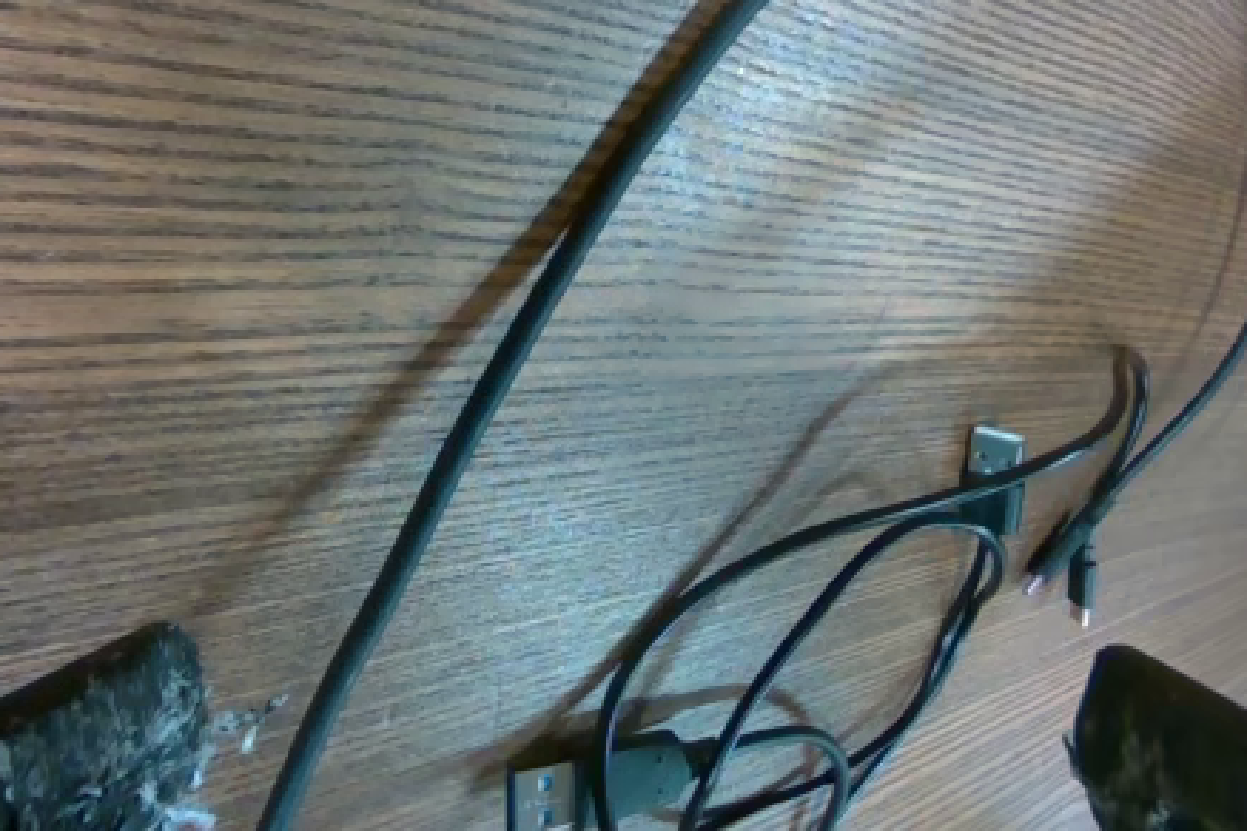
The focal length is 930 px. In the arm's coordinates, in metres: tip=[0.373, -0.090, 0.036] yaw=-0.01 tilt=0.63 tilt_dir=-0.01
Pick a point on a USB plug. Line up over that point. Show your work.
USB plug: pixel (553, 789)
Where the gripper would land: (441, 464)
Error right in the picture ≈ 0.018 m
Error up in the picture ≈ -0.084 m
Picture right, in the arm's axes = (cos(yaw), sin(yaw)) = (cos(-0.01), sin(-0.01)) = (1.000, -0.010)
Picture up, in the arm's axes = (-sin(yaw), cos(yaw)) = (0.010, 1.000)
Move = error right · picture right + error up · picture up = 0.018 · (1.000, -0.010) + (-0.084) · (0.010, 1.000) = (0.017, -0.084) m
New position = tip + move = (0.373, -0.090) + (0.017, -0.084) = (0.390, -0.174) m
Length of the move = √(0.017² + (-0.084)²) = 0.086 m
Lined up already (within 0.02 m)? 0.086 ≥ 0.02, so no
